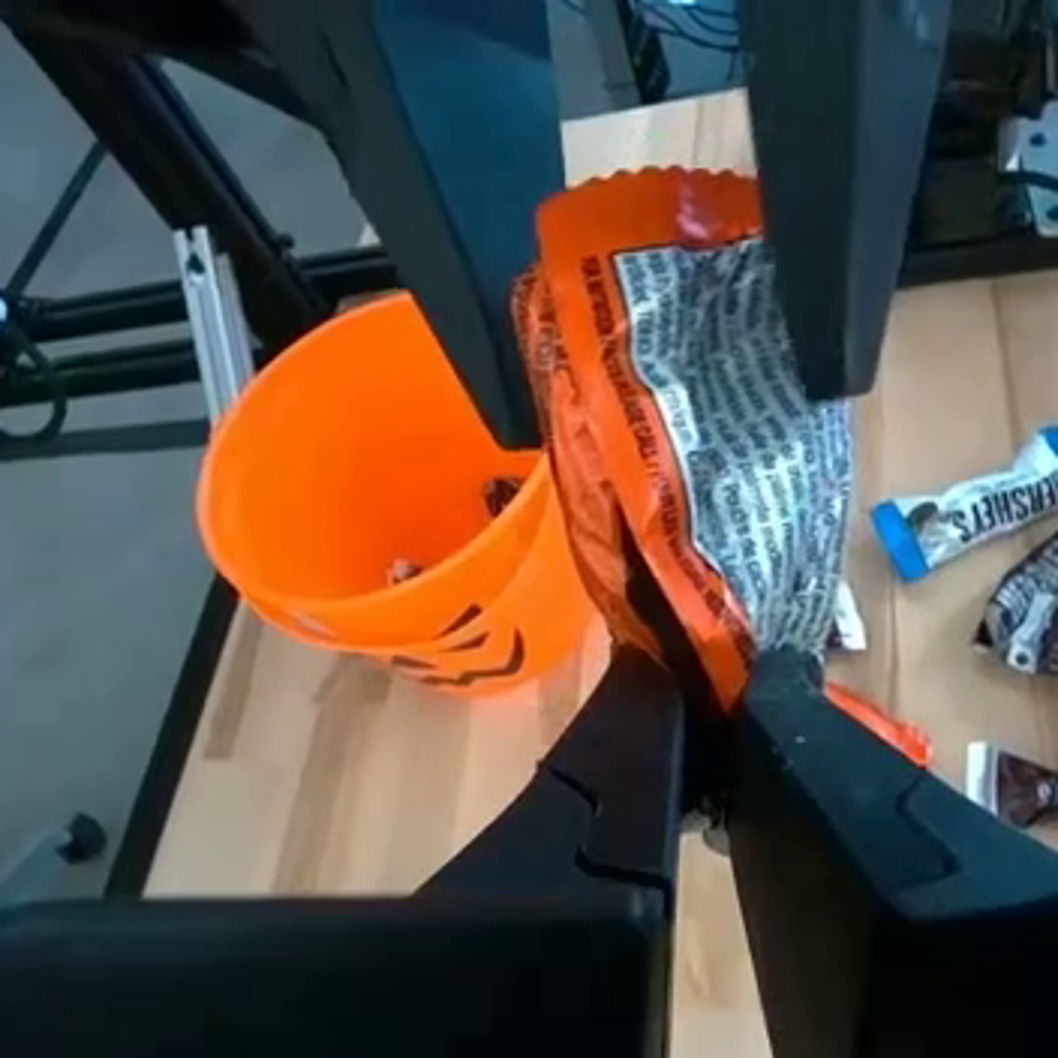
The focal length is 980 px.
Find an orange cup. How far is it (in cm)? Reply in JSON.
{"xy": [353, 461], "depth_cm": 43.6}
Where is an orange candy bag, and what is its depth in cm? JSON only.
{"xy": [701, 461], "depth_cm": 9.6}
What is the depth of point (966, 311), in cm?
47.0
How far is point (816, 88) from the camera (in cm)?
8.3
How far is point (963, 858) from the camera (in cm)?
6.2
